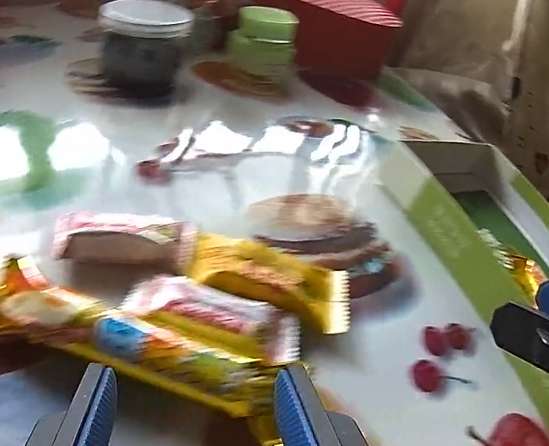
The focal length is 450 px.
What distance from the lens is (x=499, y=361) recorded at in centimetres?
24.4

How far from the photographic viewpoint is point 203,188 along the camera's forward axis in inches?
10.51

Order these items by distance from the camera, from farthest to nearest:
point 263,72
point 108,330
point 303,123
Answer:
1. point 263,72
2. point 303,123
3. point 108,330

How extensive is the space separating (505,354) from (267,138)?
22.5 cm

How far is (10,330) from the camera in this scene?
0.495 feet

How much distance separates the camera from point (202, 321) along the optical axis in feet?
0.59

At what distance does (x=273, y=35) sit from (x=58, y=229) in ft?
0.90

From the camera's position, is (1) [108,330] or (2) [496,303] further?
(2) [496,303]

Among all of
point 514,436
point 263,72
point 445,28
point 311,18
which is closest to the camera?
point 514,436

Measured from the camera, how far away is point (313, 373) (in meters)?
0.20

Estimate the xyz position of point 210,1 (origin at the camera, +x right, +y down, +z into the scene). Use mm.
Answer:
(-55, -224, 409)

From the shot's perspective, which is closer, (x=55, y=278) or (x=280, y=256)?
(x=55, y=278)

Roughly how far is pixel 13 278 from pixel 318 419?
13.8 cm

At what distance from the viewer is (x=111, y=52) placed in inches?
12.47

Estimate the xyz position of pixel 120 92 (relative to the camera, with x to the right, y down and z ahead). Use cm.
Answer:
(-11.6, -10.4, 32.5)

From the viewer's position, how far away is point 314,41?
1.497 feet

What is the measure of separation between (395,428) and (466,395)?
2.21 inches

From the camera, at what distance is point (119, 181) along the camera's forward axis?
24.9 cm

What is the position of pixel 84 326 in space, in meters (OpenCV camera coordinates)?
(-0.070, 0.038, 0.152)

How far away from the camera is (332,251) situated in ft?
0.86

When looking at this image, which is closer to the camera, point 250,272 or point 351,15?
point 250,272

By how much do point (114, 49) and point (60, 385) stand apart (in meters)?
0.26

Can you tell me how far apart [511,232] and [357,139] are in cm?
15.8
